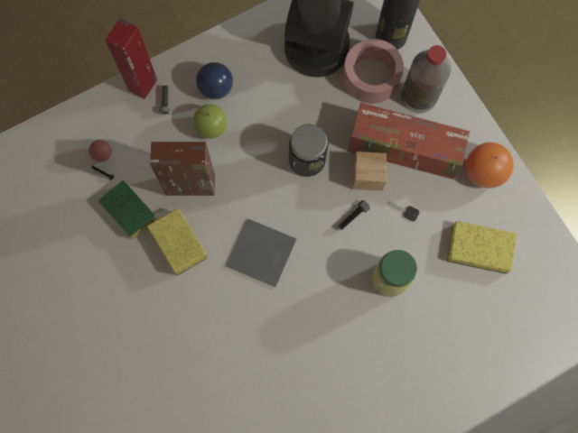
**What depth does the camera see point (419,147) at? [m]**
1.29

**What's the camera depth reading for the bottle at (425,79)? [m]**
1.26

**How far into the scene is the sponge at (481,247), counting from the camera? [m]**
1.29

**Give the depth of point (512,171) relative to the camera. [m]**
1.31

